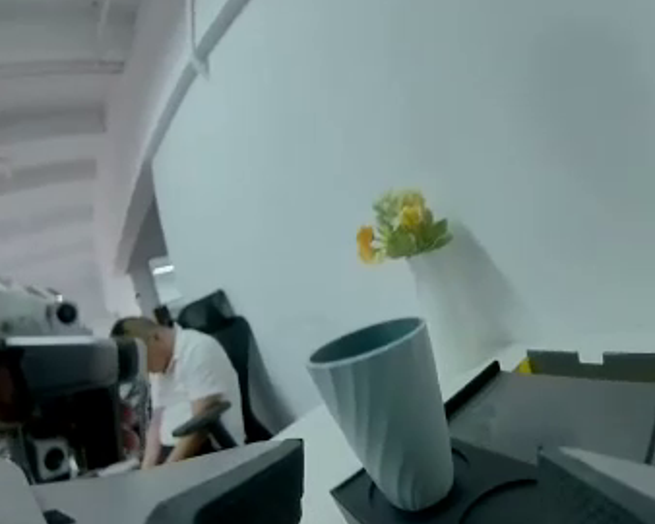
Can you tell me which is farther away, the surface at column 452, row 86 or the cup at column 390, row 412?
surface at column 452, row 86

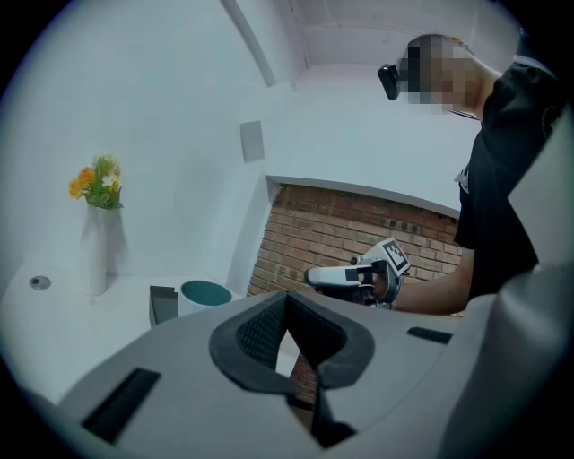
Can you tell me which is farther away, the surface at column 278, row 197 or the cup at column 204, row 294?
surface at column 278, row 197

